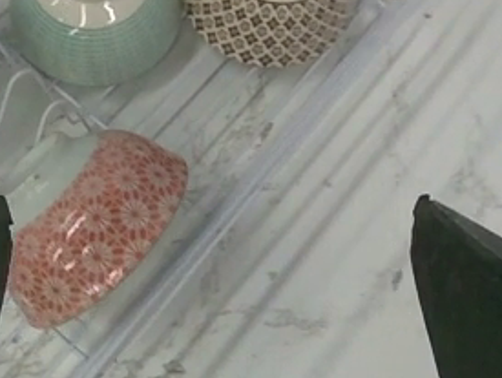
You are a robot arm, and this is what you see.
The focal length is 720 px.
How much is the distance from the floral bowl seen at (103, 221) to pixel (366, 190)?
About 209 mm, straight-line.
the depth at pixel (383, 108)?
Roughly 494 mm from the viewpoint.
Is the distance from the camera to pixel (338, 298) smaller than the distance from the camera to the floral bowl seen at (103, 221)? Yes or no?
no
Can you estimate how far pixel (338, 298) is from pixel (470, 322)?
Close to 342 mm.
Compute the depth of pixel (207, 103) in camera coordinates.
477 mm, roughly.
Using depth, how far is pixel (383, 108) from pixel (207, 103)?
Around 122 mm, point to point.
